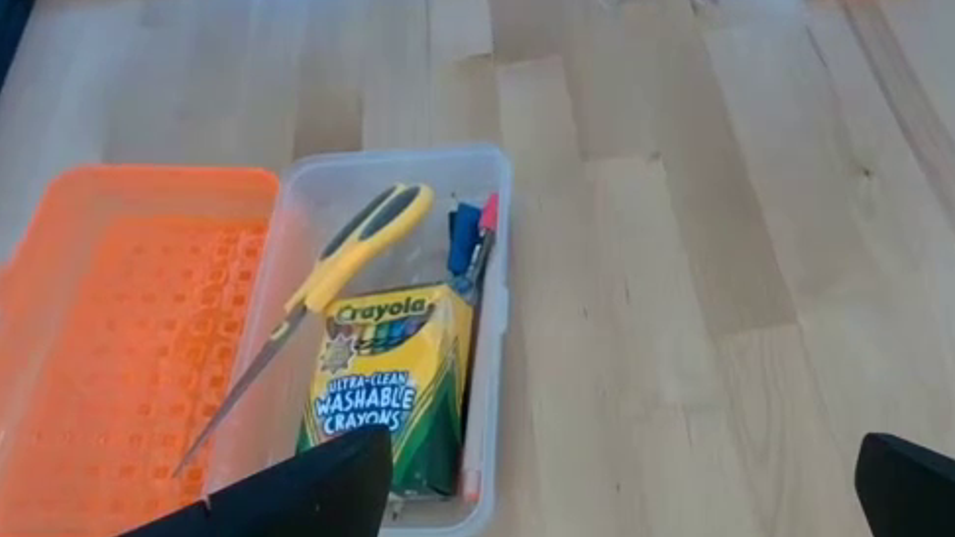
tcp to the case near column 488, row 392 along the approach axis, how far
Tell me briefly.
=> Around 184 mm forward.
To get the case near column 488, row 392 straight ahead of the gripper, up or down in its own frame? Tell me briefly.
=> You'd move down.
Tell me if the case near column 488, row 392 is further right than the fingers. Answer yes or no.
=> no
